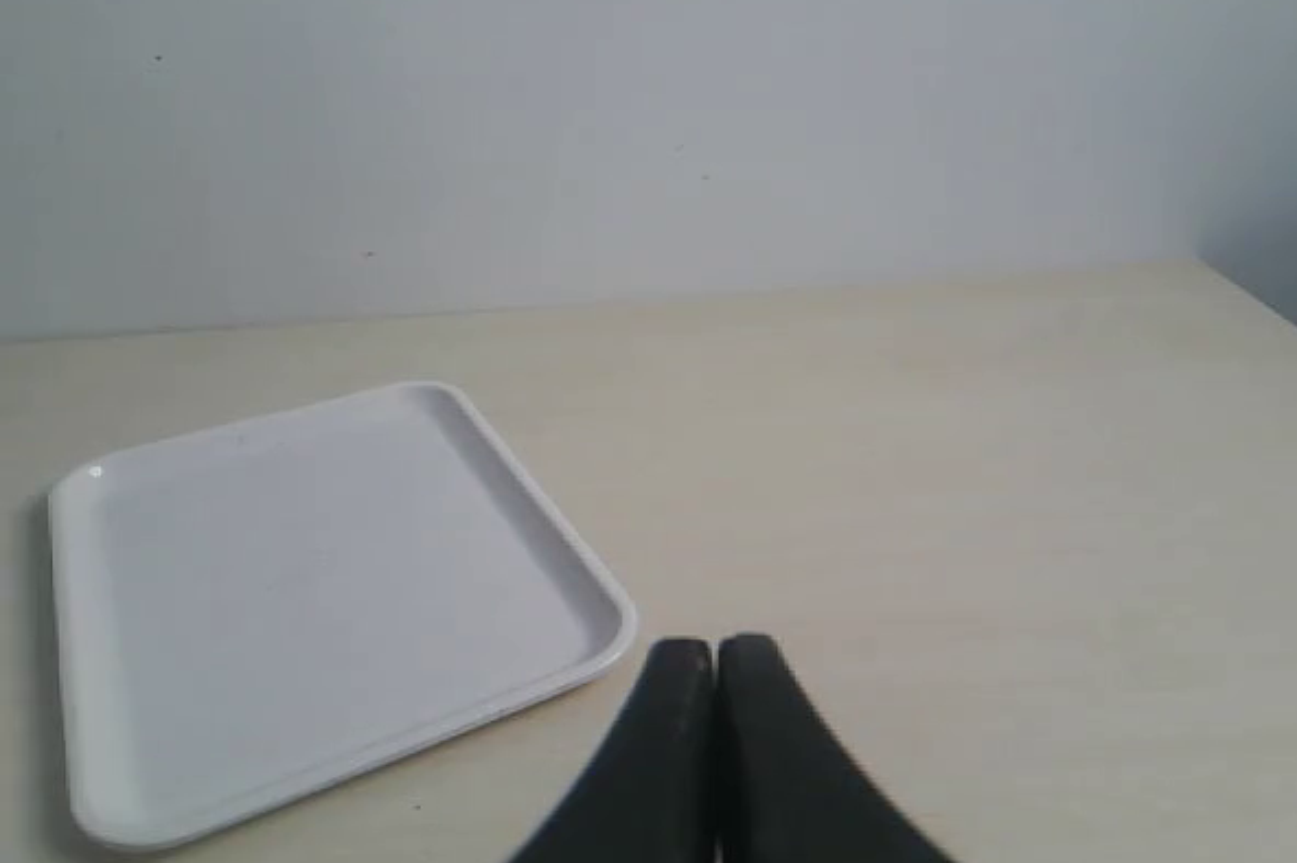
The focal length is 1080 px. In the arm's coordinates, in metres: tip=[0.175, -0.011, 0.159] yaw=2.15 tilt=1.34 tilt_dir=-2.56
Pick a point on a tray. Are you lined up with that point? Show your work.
Tray: pixel (307, 592)
Going straight down, the gripper lands: below the image
Error right in the image ≈ -0.160 m
Error up in the image ≈ 0.254 m
Image right, in the arm's axes = (cos(yaw), sin(yaw)) = (cos(2.15), sin(2.15)) = (-0.547, 0.837)
Image up, in the arm's axes = (-sin(yaw), cos(yaw)) = (-0.837, -0.547)
Move = error right · image right + error up · image up = -0.160 · (-0.547, 0.837) + 0.254 · (-0.837, -0.547) = (-0.125, -0.273) m
New position = tip + move = (0.175, -0.011) + (-0.125, -0.273) = (0.050, -0.284) m
Length of the move = √((-0.125)² + (-0.273)²) = 0.300 m
Lined up (within 0.02 m)? 0.300 ≥ 0.02, so no
